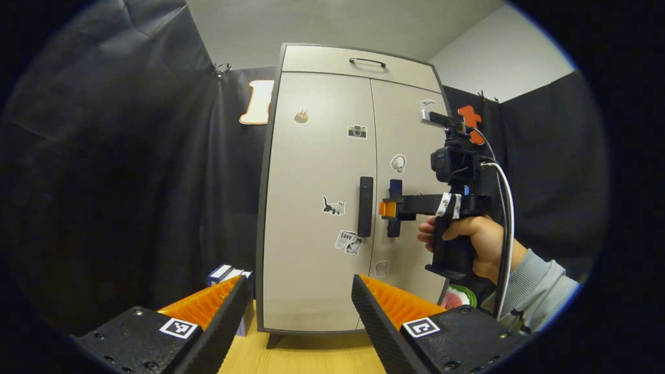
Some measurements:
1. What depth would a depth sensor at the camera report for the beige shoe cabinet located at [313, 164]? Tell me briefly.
About 460 mm.
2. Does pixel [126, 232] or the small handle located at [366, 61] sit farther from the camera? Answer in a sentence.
The small handle located at [366, 61] lies farther out.
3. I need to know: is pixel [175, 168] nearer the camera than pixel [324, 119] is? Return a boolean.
False
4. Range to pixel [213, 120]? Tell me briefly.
Around 849 mm.
